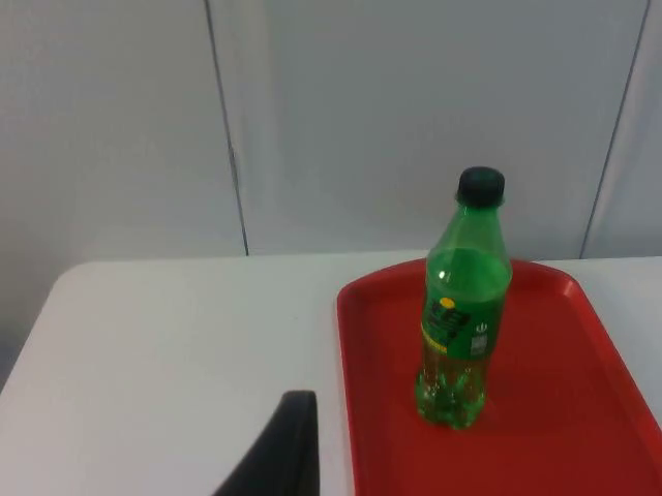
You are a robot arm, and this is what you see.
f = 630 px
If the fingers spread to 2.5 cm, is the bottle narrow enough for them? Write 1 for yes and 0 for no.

0

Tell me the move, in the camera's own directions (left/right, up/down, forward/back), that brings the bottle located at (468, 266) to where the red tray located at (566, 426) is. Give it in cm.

10.4 cm to the right; 13.7 cm down; 10.4 cm forward

